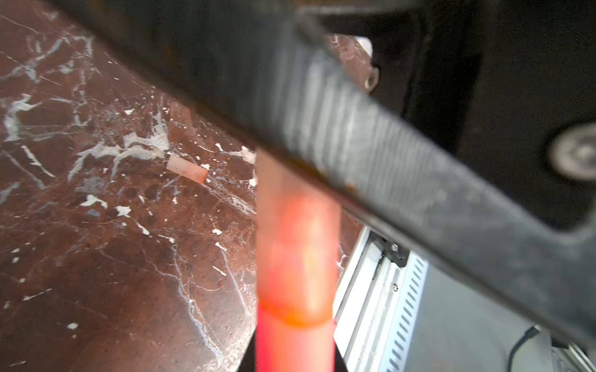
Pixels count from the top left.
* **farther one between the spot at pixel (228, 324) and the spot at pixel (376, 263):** spot at pixel (376, 263)
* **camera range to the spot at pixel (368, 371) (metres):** 0.26
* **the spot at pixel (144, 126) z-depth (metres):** 0.22
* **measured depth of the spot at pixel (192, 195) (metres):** 0.22
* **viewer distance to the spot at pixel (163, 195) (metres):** 0.21
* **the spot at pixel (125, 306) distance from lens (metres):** 0.17
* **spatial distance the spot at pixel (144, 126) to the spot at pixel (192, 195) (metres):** 0.08
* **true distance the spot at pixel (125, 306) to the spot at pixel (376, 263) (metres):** 0.28
